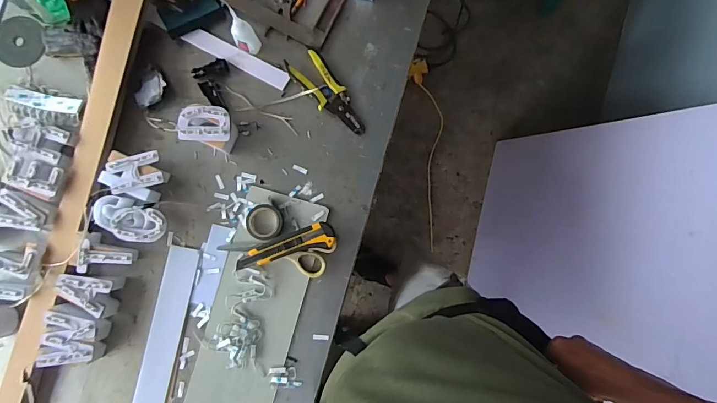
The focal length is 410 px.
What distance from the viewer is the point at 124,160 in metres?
0.63

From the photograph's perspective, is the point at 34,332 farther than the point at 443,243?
No

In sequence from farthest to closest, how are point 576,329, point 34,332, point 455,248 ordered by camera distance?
point 455,248
point 576,329
point 34,332

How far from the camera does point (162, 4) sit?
0.69 metres

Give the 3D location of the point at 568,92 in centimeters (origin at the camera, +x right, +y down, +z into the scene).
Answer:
(77.1, -39.9, 149.5)

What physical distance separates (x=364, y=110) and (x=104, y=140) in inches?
16.66

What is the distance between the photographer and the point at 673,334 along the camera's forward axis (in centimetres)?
82.6

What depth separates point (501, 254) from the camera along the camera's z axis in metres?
1.22

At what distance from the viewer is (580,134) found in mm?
1057

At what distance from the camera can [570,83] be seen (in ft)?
4.89

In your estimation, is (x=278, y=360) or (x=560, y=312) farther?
(x=560, y=312)

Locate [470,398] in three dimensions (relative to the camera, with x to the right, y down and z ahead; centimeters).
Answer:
(9.1, 16.0, 33.0)

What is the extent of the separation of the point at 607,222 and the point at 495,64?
764mm

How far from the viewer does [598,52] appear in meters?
1.49

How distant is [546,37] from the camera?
57.94 inches

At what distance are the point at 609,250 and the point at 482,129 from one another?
0.64 m

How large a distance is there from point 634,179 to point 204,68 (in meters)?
0.95

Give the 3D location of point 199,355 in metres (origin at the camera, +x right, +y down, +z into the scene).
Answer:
(-0.256, 0.248, 0.653)

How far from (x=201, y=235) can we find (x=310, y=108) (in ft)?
0.93

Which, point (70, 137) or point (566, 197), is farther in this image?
point (566, 197)

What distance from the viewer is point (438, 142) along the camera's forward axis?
1.43m

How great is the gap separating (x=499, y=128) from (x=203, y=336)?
4.025 ft

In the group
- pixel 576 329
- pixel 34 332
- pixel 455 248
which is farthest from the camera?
pixel 455 248
